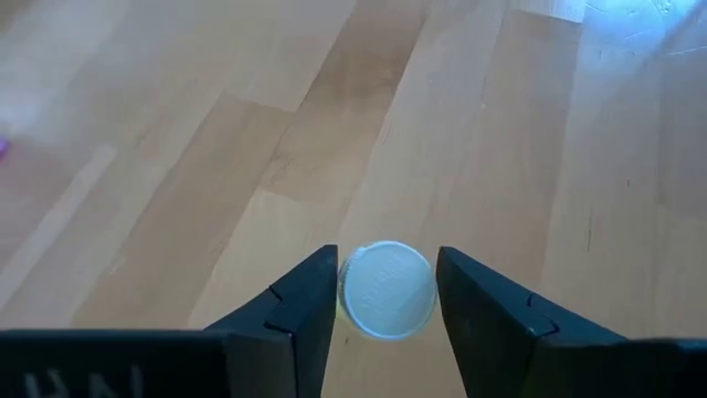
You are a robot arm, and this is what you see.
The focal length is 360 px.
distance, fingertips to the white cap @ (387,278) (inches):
0.3
